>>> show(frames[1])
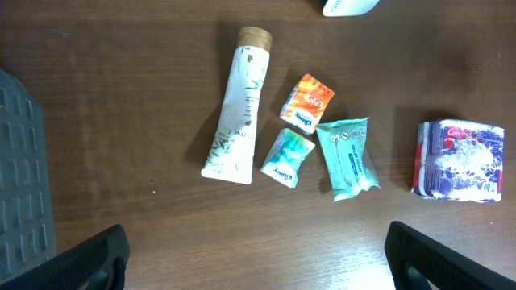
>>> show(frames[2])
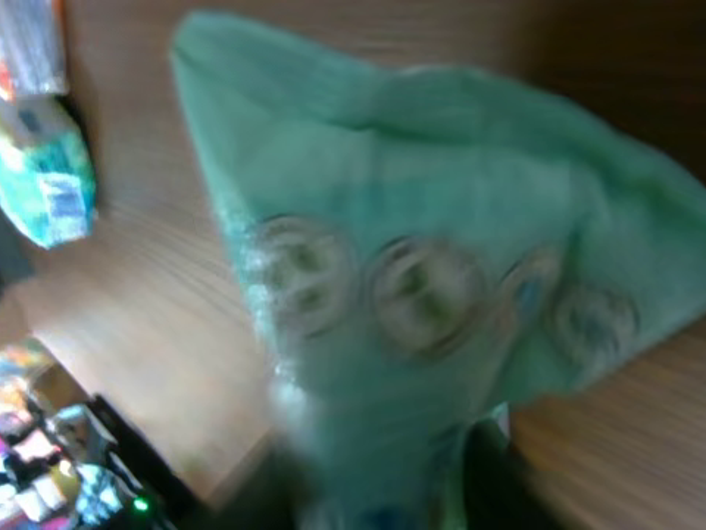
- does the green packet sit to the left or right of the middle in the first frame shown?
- right
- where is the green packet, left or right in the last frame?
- left
